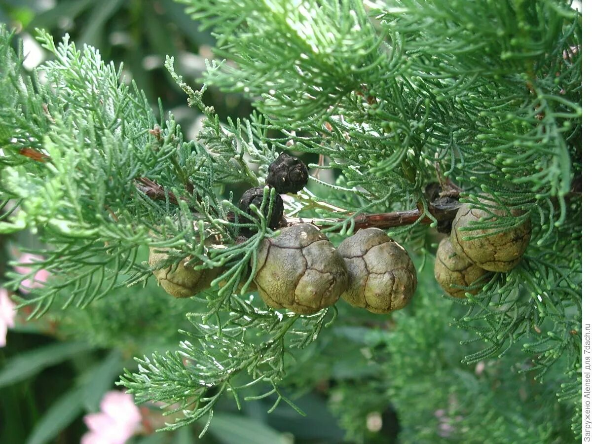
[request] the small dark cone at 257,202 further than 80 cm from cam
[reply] No
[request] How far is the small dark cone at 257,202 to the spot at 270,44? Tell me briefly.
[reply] distance from the small dark cone at 257,202 to the spot at 270,44 is roughly 5.7 cm
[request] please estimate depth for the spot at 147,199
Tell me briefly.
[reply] The spot at 147,199 is at a depth of 30.7 cm.
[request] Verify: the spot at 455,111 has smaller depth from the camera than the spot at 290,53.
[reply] No
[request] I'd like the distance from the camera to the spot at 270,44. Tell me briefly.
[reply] The z-distance from the camera to the spot at 270,44 is 28.3 cm.
